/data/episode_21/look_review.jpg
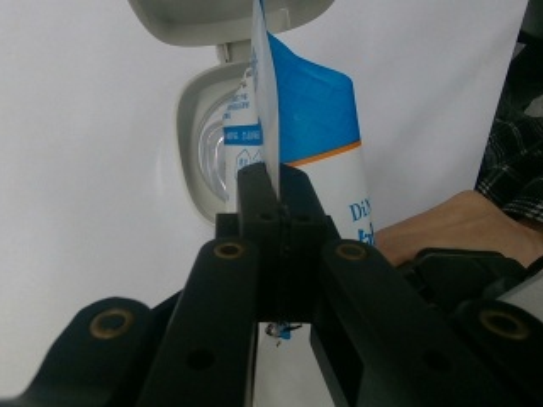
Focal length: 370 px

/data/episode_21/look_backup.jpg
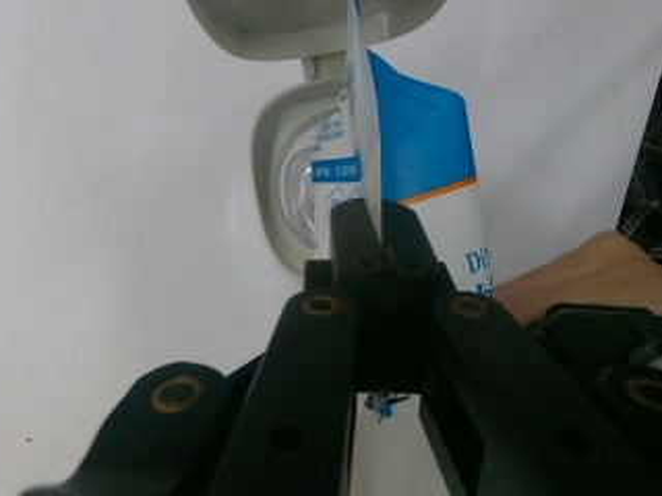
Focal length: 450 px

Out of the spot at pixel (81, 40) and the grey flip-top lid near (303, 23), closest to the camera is the grey flip-top lid near (303, 23).
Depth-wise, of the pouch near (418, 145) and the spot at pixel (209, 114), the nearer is the pouch near (418, 145).
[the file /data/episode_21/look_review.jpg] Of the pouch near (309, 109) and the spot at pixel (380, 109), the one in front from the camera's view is the pouch near (309, 109).
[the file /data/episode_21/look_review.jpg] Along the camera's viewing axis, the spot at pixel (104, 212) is 255 millimeters out.
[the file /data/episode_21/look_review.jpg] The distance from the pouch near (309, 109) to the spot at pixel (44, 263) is 226 millimeters.
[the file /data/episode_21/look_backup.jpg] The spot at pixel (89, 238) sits 266 millimeters from the camera.
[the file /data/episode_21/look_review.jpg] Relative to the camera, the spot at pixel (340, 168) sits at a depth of 140 millimeters.
